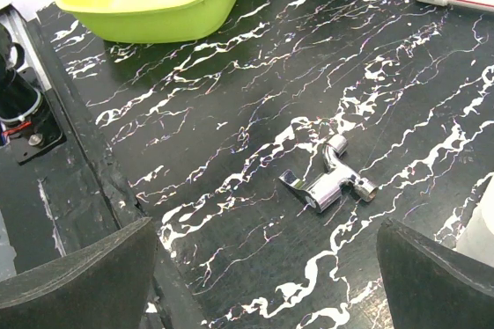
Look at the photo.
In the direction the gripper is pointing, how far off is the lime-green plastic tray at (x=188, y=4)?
40.7 centimetres
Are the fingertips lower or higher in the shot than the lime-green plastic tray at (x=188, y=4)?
Lower
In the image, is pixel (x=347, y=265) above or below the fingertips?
Below
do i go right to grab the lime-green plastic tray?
No
